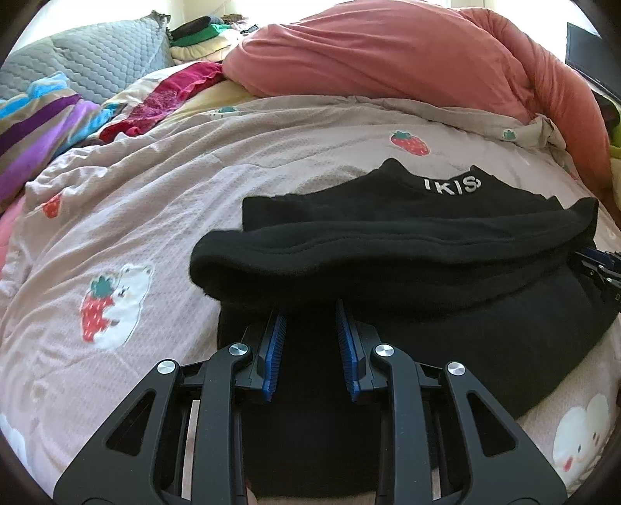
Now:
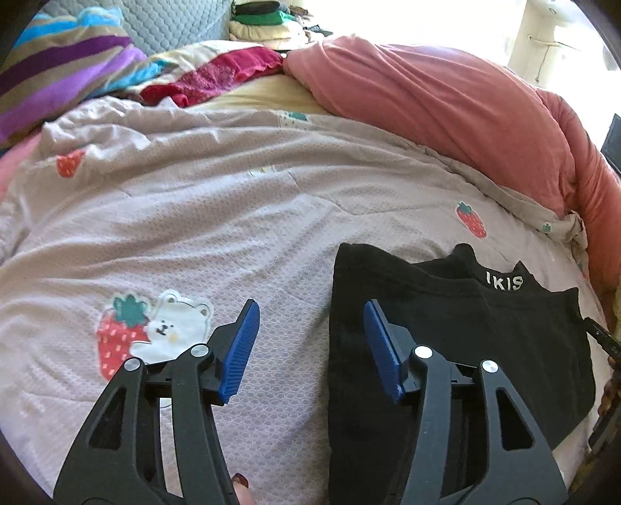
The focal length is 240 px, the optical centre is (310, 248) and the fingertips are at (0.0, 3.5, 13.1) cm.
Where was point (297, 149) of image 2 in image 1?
[219, 134]
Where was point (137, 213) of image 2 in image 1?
[103, 218]
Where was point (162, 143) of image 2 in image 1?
[116, 166]
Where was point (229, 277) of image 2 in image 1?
[167, 241]
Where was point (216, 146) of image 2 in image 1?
[157, 155]
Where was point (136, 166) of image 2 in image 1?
[102, 191]
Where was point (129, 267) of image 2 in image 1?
[101, 258]
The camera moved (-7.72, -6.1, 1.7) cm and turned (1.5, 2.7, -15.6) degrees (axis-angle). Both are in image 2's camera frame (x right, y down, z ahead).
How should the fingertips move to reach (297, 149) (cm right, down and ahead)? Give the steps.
Same point in image 1: (219, 134)
Lens distortion: too large to triangulate
Depth ≈ 27.0 cm
Right of the camera ≈ -1.5 cm
Down from the camera ≈ -11.8 cm
From the fingertips = (right, down, depth) - fingertips = (-1.5, -11.8, 27.0) - (0.0, 3.5, 13.1) = (-1.5, -15.3, 13.9) cm
Between the fingers? no
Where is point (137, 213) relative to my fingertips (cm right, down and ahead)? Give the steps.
Same point in image 1: (103, 218)
Lens distortion: too large to triangulate
Depth ≈ 17.4 cm
Right of the camera ≈ -15.6 cm
Down from the camera ≈ -3.2 cm
From the fingertips = (right, down, depth) - fingertips = (-15.6, -3.2, 17.4) - (0.0, 3.5, 13.1) = (-15.6, -6.7, 4.3) cm
Between the fingers? no
